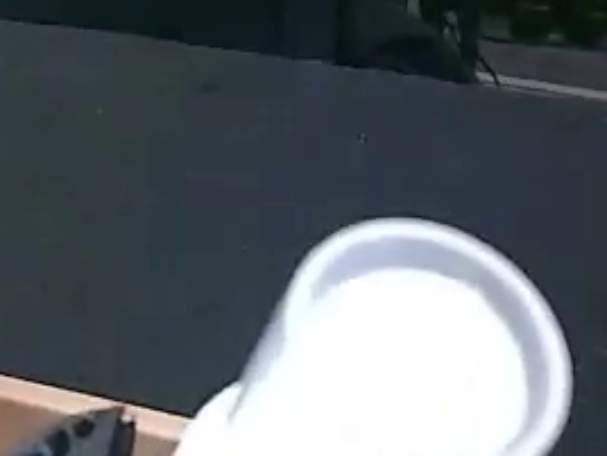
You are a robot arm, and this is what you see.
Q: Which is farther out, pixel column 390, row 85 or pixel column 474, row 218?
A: Pixel column 390, row 85
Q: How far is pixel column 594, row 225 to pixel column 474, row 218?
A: 3.5 centimeters
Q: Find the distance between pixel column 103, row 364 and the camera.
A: 27.8 centimeters
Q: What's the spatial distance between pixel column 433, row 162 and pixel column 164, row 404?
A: 11.8 centimeters
